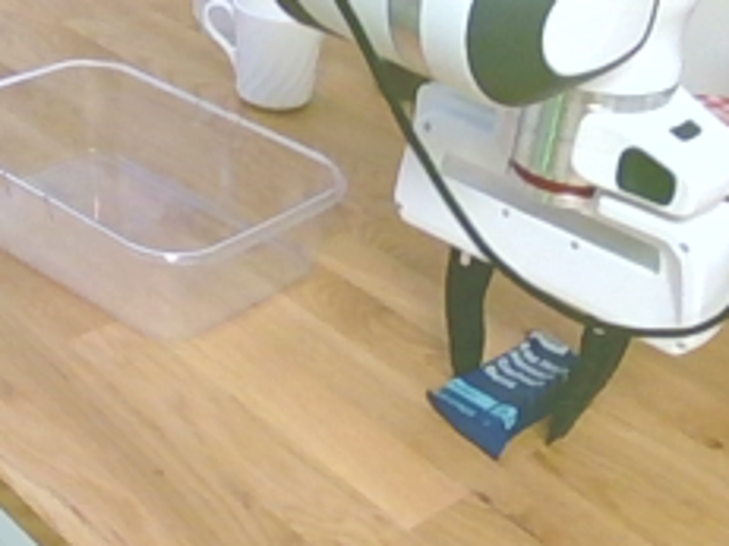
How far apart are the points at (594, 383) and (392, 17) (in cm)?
25.1
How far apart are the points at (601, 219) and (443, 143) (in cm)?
10.3
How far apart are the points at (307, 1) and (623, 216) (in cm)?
18.6
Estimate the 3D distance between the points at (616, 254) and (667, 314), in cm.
4.0
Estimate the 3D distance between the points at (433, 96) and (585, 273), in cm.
13.6
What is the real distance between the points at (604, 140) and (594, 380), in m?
0.15
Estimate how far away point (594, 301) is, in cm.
64.7
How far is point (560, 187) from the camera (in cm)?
62.4
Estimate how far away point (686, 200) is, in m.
0.57
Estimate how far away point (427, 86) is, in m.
0.69
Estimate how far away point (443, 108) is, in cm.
67.5
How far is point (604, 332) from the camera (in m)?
0.66
